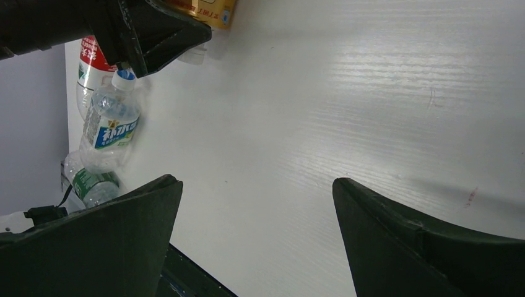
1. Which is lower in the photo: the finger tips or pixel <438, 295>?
Pixel <438, 295>
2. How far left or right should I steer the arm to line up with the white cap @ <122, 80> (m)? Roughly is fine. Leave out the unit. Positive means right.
-0.20
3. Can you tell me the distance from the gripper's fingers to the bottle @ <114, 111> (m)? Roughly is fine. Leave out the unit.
0.34
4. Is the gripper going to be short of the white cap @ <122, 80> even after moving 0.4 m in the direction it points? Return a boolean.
False
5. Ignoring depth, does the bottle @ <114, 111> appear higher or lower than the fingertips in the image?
Higher
